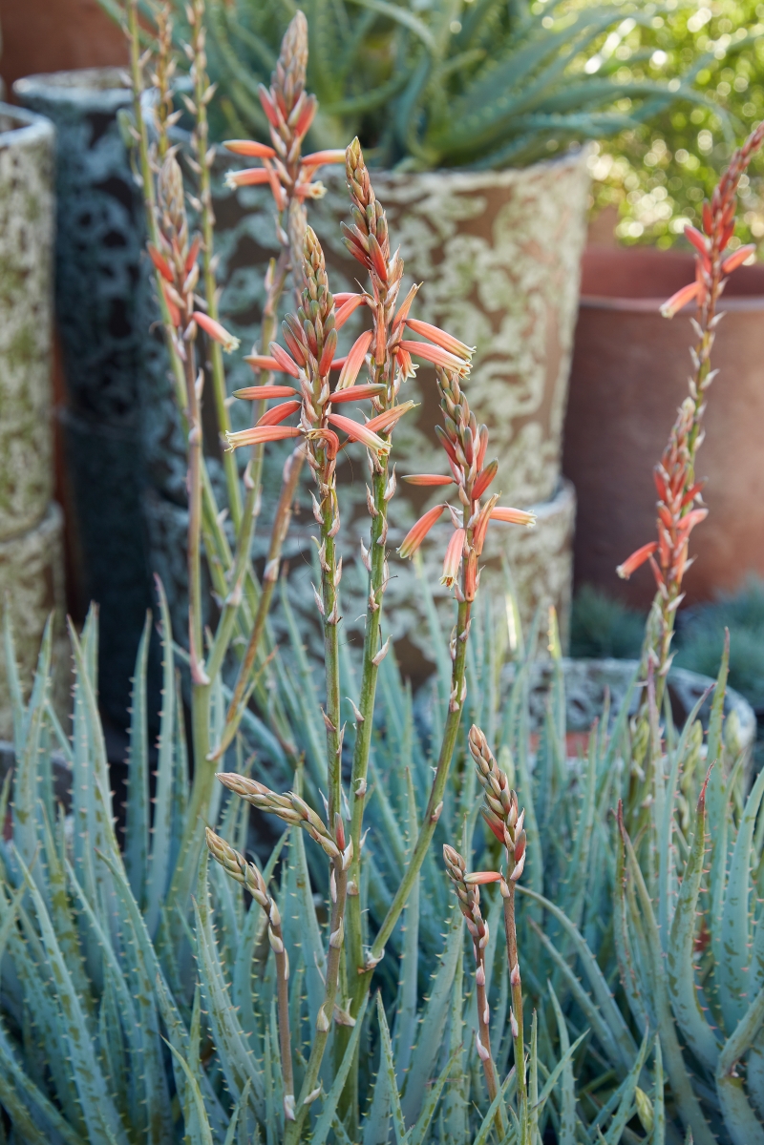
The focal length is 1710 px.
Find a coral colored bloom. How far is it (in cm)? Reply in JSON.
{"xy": [262, 435], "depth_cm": 74.9}
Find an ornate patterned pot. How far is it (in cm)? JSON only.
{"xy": [101, 356], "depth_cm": 155.1}
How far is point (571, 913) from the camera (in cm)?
93.8
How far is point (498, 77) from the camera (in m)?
1.270
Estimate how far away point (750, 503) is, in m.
1.523
